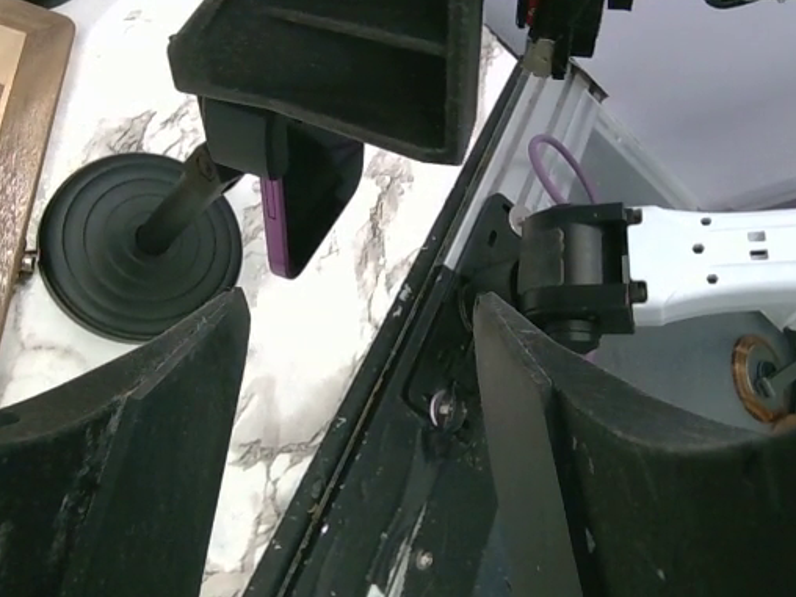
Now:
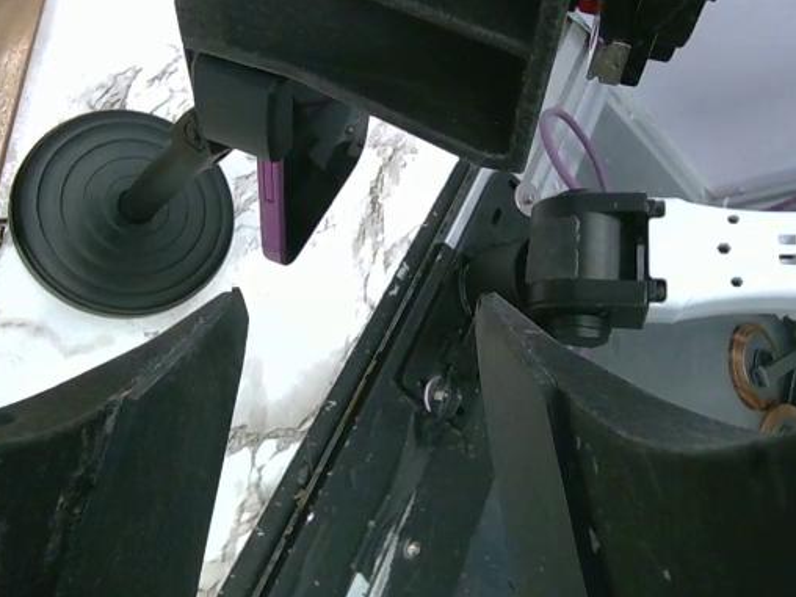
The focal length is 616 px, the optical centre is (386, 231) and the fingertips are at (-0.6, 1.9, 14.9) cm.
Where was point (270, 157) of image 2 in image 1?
[269, 175]
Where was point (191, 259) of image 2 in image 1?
[205, 285]
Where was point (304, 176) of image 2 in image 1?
[304, 197]
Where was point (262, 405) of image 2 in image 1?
[275, 420]
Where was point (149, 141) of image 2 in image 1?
[162, 180]
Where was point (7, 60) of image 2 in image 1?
[36, 108]
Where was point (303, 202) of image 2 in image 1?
[304, 219]
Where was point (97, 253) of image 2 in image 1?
[117, 282]
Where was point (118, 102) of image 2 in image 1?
[135, 143]
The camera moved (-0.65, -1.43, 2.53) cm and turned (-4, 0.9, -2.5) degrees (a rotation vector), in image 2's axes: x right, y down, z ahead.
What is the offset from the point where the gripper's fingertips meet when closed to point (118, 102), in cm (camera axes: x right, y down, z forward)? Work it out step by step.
Same point in image 1: (135, 143)
Lens distortion: small
Without the rotation = (135, 143) rotated by (4, -0.9, 2.5) degrees = (125, 87)
Disparity in y = 87 - 102 = -15 px
Pixels from centre = 87 - 231 = -144 px
Depth = (focal length * move down - pixels from centre * move ahead) / disparity = (616 * (-1.43) - (-144) * 2.53) / (-15) = (-880.88 - (-364.32)) / (-15) = -516.56 / (-15) = 34.4 cm
Right of the camera: about -15.2 cm
Down from the camera: about -7.3 cm
Offset = (right, down, depth) - fingertips = (-15.2, -7.3, 34.4) - (-0.6, 1.9, 14.9) = (-14.6, -9.2, 19.5) cm
Would the fingertips close on that exact spot? no
